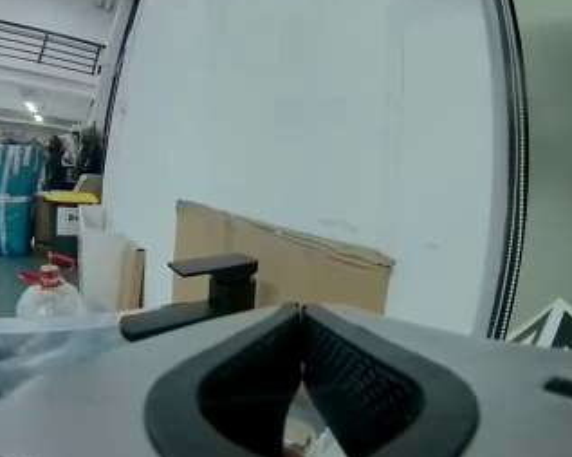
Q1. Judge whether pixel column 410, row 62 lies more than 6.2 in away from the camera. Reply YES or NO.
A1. YES.

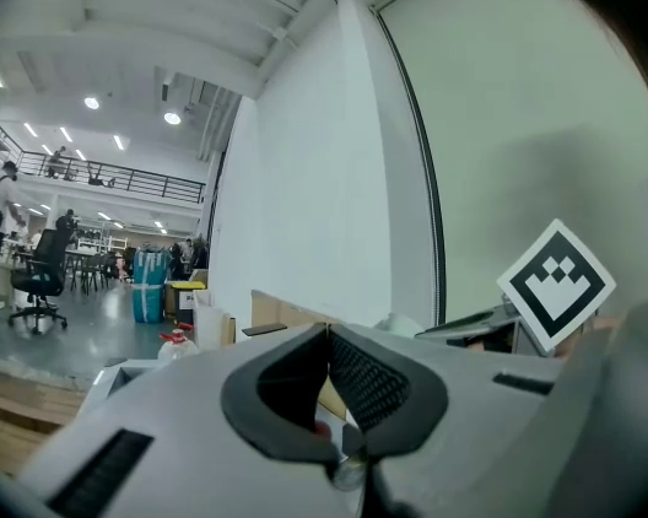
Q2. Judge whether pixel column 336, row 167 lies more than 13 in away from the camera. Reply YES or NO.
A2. YES.

